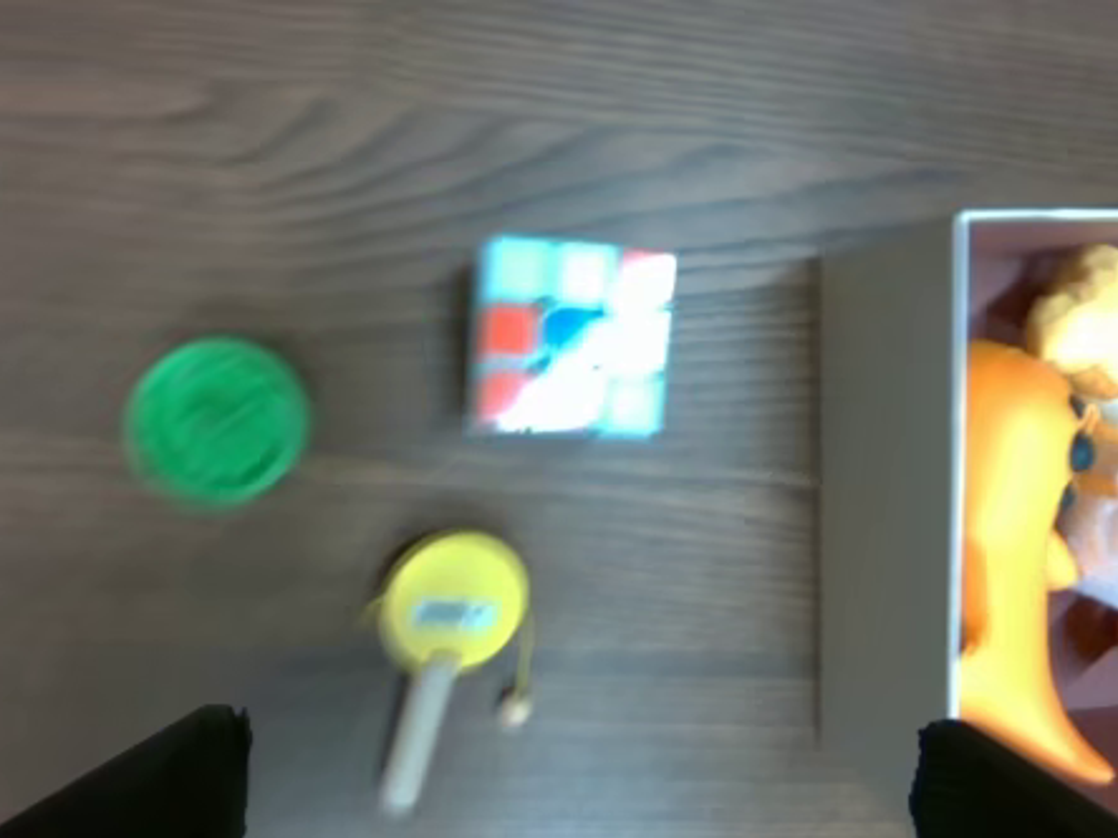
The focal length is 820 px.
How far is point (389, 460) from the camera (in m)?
0.29
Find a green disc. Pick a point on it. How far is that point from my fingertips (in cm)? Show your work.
Where the fingertips would meet: pixel (578, 746), depth ≈ 9.5 cm
Green disc: pixel (215, 420), depth ≈ 26.2 cm
Forward = object depth − fingertip depth = 26.2 − 9.5 = 16.7 cm
Right of the fingertips ≈ -11.8 cm
Down from the fingertips ≈ -4.5 cm
Straight-line distance = √(forward² + right² + down²) = √(16.7² + (-11.8)² + (-4.5)²) = 20.9 cm
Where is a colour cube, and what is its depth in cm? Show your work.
Position in the image: (574, 299)
Opposite edges: (474, 332), (668, 347)
Apparent size = √((668 − 474)² + (347 − 332)²) = 195 px
Physical size ≈ 5.7 cm
Distance = focal length × physical size / apparent size = 820 × 5.7 / 195 = 24.0 cm
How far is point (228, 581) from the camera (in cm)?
28.8
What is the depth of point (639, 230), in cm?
29.9
